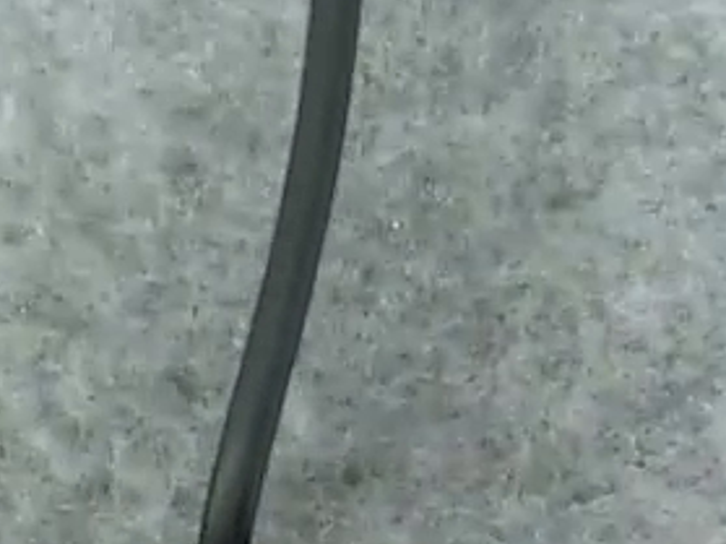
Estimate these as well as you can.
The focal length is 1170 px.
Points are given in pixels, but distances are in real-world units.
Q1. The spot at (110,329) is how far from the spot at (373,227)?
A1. 4.5 centimeters

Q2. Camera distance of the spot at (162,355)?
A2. 18.2 centimeters

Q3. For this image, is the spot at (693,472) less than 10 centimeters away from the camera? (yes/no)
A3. No

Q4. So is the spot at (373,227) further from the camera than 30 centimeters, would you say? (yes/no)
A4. No

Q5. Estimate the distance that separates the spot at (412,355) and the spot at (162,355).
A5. 3.9 centimeters

